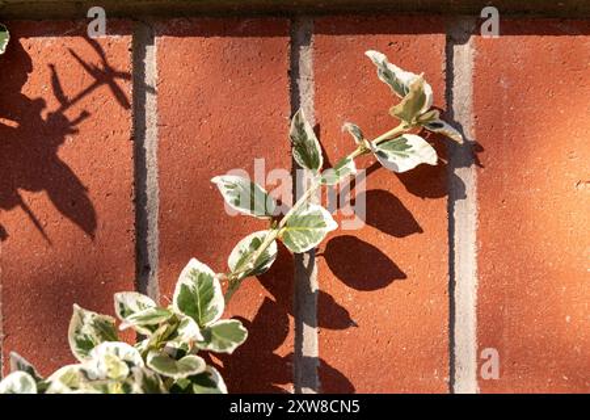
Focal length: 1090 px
i need the depth for the ivy stem at (300, 202)
[a] 51.9 centimetres
[b] 31.2 centimetres
[c] 18.7 centimetres
[d] 11.2 centimetres
-> a
Can I get the width of the variegated ivy leaf at (198, 294)?
[a] 4.9 centimetres
[b] 10.7 centimetres
[c] 2.3 centimetres
-> c
What is the longest measurement of the sunlit leaf at (245, 196)?
[a] 6.4 centimetres
[b] 1.6 centimetres
[c] 3.2 centimetres
-> c
Grasp planning: width of the red brick at (395, 219)?
[a] 3.9 centimetres
[b] 6.1 centimetres
-> b
